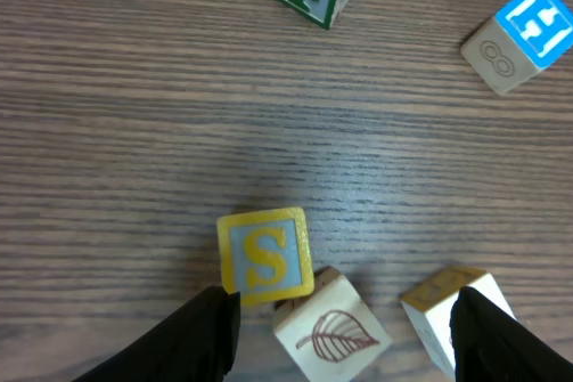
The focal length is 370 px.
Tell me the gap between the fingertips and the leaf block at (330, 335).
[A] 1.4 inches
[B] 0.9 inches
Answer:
A
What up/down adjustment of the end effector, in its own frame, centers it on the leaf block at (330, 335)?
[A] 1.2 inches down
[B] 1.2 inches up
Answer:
A
